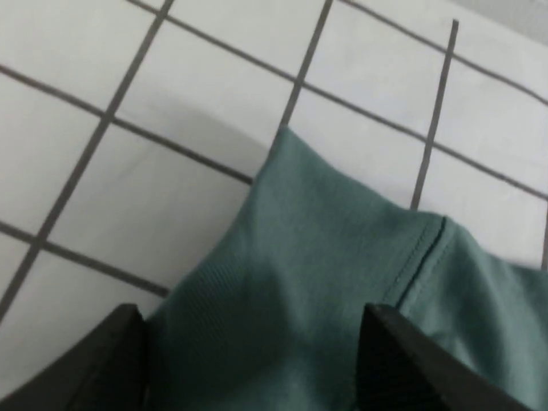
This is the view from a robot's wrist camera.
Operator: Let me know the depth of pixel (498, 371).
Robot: 14.6 cm
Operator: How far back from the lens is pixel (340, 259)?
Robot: 14.6 cm
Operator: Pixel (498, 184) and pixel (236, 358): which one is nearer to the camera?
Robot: pixel (236, 358)
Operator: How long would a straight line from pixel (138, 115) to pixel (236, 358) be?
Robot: 7.5 cm
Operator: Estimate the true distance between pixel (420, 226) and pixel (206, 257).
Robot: 6.5 cm
